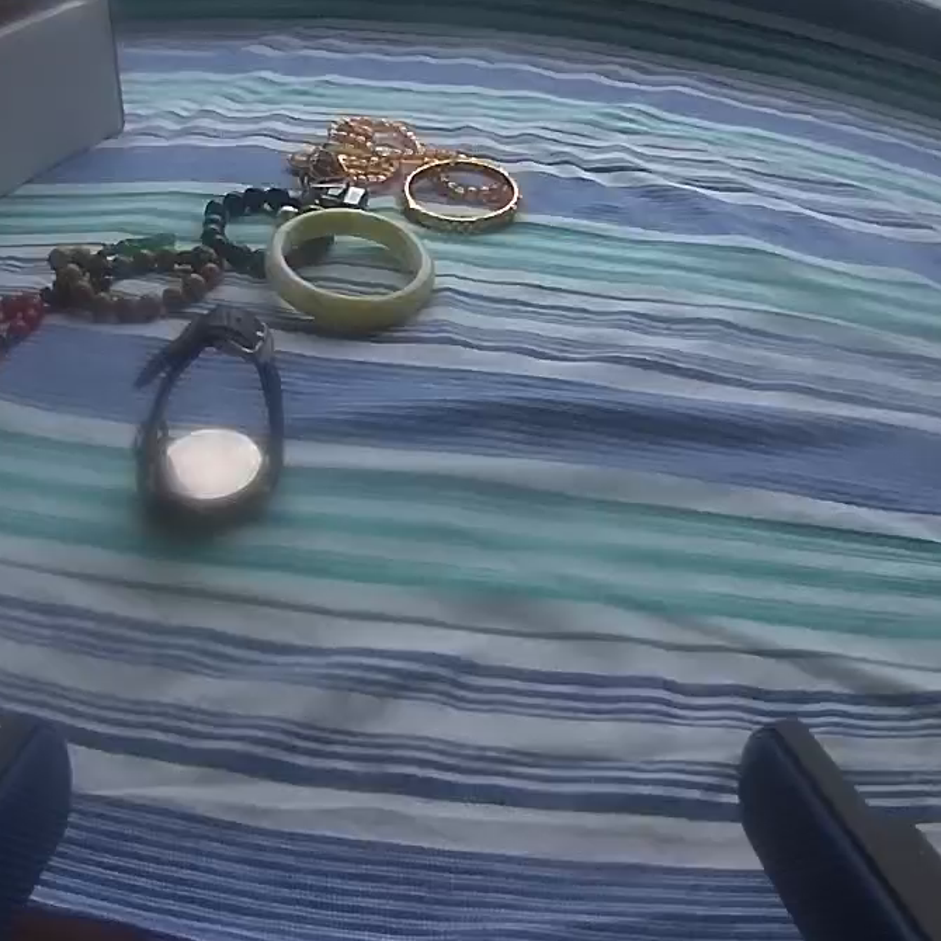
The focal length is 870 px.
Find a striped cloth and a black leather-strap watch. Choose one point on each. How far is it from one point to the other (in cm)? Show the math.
Striped cloth: pixel (818, 406), depth ≈ 37.0 cm
Black leather-strap watch: pixel (208, 475), depth ≈ 30.4 cm
Offset across the image ≈ 26.4 cm
Depth offset = 37.0 - 30.4 = 6.6 cm
Distance = sqrt(offset across the image^2 + depth offset^2) = sqrt(26.4^2 + 6.6^2) = 27.2 cm
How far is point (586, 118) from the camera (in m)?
0.60
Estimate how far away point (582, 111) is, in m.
0.62
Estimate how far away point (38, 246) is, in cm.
43.5
